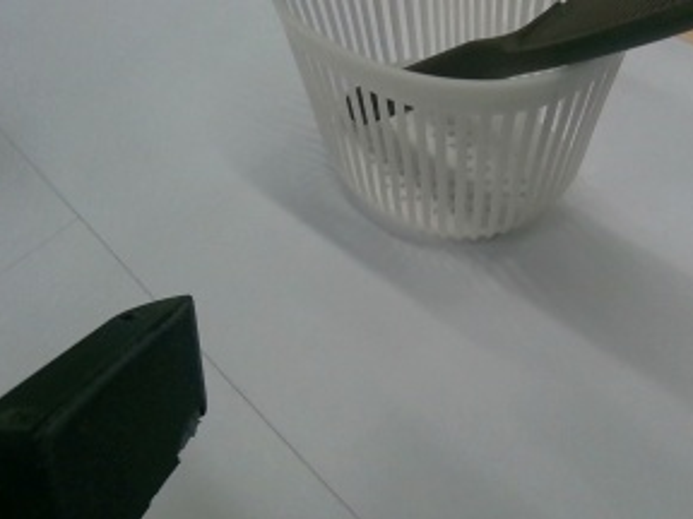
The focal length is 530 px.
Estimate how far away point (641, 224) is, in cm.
23.6
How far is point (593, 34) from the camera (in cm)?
14.2
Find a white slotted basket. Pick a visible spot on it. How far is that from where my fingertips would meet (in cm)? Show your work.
Where the fingertips would meet: pixel (452, 318), depth ~ 11.2 cm
White slotted basket: pixel (455, 162), depth ~ 19.0 cm
Ahead = object depth - fingertip depth = 19.0 - 11.2 = 7.8 cm
Right of the fingertips ~ 0.8 cm
Down from the fingertips ~ -5.2 cm
Total distance = sqrt(ahead**2 + right**2 + down**2) = sqrt(7.8**2 + 0.8**2 + (-5.2)**2) = 9.4 cm
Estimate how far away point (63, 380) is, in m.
0.064
